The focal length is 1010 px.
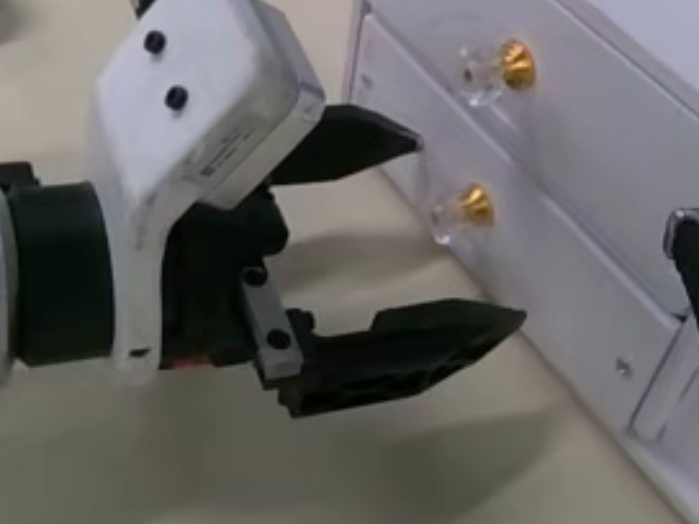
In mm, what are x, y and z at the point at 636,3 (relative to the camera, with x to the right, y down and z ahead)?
(69, -63, 250)

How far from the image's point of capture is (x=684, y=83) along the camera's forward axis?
0.760ft

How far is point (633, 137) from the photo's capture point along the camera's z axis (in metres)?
0.250

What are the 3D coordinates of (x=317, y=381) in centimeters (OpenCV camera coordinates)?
(-0.8, 2.9, 25.7)

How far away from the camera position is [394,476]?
29.3 centimetres

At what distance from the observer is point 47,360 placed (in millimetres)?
255

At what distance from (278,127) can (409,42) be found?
0.117 metres

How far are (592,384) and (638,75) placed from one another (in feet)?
0.314

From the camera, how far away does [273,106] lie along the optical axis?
0.210 m

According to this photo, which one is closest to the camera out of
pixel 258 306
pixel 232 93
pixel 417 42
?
pixel 232 93

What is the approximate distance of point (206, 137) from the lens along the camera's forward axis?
0.211 metres

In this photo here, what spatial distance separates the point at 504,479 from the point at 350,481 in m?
0.043

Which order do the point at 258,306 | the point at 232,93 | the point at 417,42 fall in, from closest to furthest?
the point at 232,93
the point at 258,306
the point at 417,42

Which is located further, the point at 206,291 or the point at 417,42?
the point at 417,42

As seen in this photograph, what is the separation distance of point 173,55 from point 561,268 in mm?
128

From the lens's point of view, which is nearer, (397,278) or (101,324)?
(101,324)

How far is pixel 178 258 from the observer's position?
248 mm

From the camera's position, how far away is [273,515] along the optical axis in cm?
28.0

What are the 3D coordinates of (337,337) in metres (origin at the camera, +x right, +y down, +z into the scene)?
(-0.003, 0.019, 0.263)

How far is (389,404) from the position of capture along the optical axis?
30.8 cm

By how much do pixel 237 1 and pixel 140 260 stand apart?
0.064 meters

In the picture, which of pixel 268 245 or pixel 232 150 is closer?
pixel 232 150

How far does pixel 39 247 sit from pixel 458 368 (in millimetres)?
118
